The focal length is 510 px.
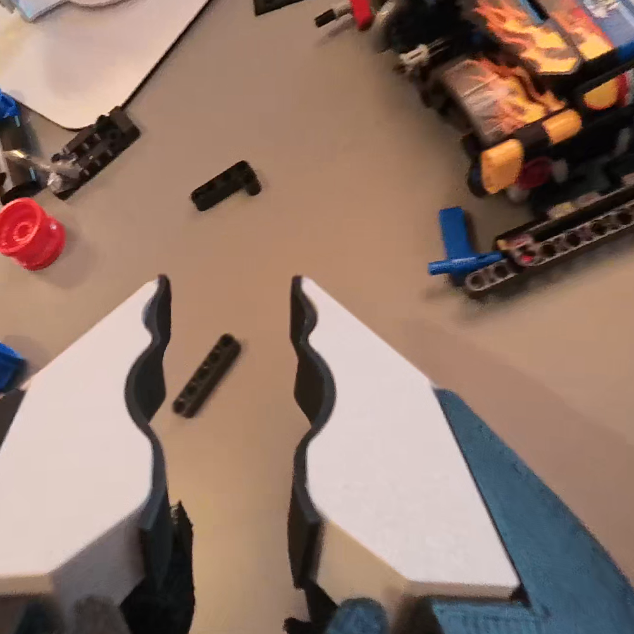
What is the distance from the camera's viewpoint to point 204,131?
0.255m

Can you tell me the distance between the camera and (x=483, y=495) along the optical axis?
77 mm

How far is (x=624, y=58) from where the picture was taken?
0.157 metres

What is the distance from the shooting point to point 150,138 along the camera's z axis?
260mm

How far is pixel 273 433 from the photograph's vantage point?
0.637 ft

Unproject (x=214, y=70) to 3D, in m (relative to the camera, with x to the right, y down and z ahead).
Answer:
(-0.058, -0.130, 0.269)

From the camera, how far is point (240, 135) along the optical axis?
0.819 feet

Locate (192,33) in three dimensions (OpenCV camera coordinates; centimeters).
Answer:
(-7.4, -15.8, 28.2)

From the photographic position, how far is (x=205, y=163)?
24.7 cm

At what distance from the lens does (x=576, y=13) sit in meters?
0.159

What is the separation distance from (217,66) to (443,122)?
4.85 inches

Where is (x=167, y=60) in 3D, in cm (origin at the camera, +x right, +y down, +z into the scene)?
(-8.7, -14.3, 27.9)

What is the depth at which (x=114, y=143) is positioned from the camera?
0.842ft
